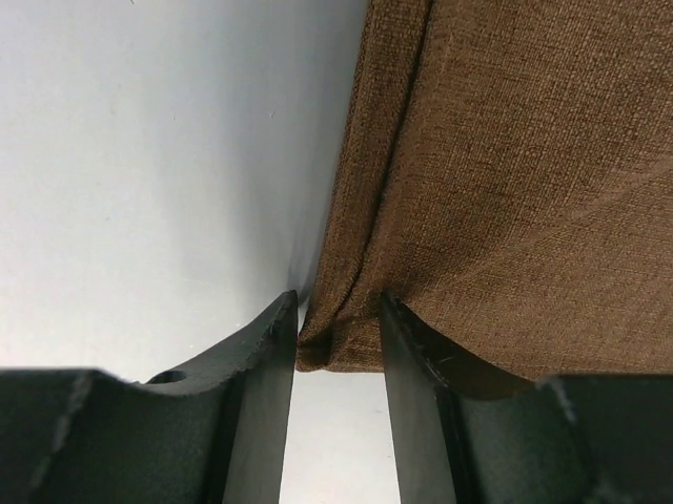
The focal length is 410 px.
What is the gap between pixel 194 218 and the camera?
133 millimetres

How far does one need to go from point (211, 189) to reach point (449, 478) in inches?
4.01

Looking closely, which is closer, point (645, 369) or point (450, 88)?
point (450, 88)

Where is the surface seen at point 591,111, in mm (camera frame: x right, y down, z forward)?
(69, -40, 113)

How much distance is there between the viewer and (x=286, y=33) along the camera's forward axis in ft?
0.35

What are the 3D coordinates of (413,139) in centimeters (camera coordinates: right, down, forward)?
(2.0, -3.2, 11.5)

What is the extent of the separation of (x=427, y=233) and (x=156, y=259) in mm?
92

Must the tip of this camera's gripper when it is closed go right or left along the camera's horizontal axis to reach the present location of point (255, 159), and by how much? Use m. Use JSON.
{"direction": "left", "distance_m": 0.025}

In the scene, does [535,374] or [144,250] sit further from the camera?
[535,374]

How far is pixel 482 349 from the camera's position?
16.5 centimetres

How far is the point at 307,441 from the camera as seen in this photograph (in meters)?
0.20

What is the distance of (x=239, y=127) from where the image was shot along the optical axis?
11.8 centimetres

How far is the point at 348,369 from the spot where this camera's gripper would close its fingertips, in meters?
0.03

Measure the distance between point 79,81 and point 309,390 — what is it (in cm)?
13.7

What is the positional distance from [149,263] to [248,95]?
68 mm

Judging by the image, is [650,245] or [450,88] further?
[650,245]

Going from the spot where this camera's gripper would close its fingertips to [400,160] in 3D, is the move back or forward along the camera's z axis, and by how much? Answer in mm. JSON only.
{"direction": "back", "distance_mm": 32}

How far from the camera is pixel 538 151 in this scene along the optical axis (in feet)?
0.39

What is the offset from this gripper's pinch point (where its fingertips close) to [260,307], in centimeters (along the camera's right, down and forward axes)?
(-2.9, 0.3, 0.3)

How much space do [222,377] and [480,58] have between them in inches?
3.86

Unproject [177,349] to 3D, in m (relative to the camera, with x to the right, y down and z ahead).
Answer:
(-0.065, 0.037, 0.162)

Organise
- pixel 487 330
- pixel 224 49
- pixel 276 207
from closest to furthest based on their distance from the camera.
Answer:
pixel 224 49 → pixel 276 207 → pixel 487 330

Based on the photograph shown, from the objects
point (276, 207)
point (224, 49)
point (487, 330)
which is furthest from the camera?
point (487, 330)

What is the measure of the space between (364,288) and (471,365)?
0.06 meters

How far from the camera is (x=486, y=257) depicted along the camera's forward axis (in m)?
0.14

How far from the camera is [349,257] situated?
135 millimetres

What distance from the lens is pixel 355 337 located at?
0.16 m
